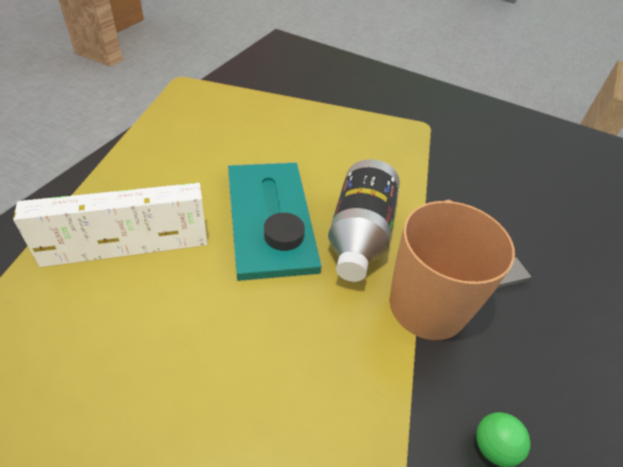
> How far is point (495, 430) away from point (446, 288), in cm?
11.5
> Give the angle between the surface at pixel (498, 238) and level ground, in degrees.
88
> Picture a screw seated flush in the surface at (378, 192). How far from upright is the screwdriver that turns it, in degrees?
16
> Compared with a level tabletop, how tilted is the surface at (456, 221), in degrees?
87
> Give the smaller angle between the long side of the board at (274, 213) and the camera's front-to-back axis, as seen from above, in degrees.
15
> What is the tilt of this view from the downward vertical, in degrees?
43
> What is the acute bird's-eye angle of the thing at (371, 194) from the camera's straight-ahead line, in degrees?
9
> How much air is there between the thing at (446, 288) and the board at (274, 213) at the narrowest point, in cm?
7.4
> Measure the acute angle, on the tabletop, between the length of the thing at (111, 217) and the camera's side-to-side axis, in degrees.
14
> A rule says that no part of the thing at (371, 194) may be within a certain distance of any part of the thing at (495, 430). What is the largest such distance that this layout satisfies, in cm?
16.1
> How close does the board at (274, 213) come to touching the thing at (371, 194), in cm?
1.5
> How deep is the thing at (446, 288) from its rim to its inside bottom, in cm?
9.7
